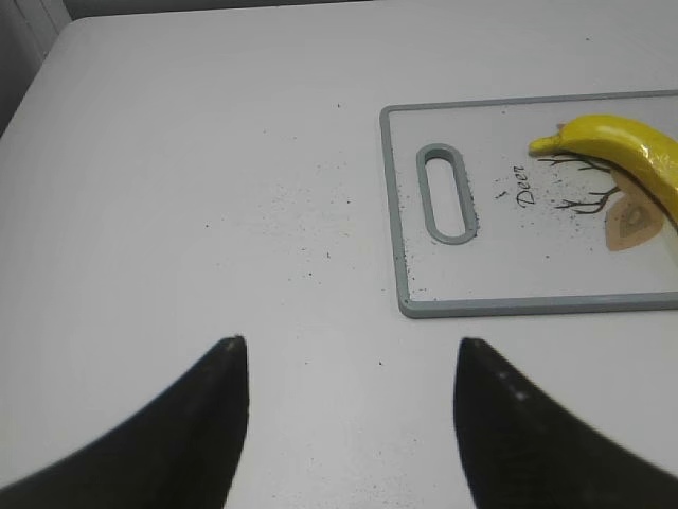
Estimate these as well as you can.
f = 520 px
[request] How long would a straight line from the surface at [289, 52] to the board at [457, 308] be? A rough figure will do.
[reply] 0.36 m
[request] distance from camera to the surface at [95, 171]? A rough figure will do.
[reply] 0.48 m
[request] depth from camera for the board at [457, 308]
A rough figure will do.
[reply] 0.37 m
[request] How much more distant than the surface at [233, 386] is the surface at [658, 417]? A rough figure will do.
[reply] 0.22 m
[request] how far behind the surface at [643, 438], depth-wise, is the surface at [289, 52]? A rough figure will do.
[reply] 0.26 m
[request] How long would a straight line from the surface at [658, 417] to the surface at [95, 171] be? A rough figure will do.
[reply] 0.48 m
